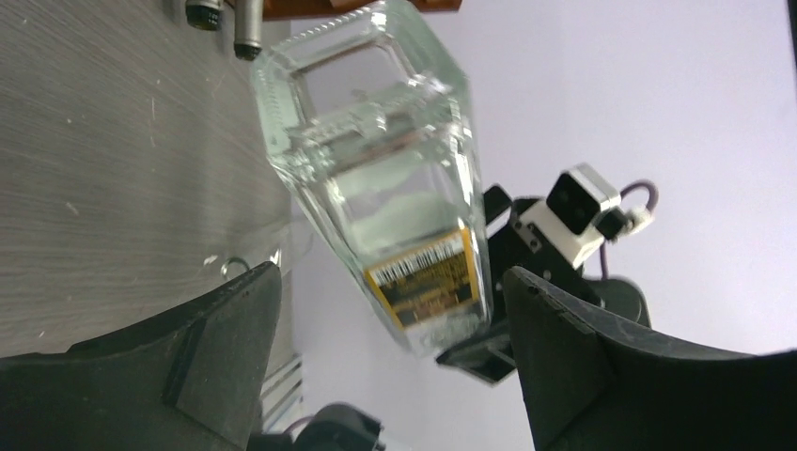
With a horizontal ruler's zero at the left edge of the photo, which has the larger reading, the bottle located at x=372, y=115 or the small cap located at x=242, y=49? The bottle
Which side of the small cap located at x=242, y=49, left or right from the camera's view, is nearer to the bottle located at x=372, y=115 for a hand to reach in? Right
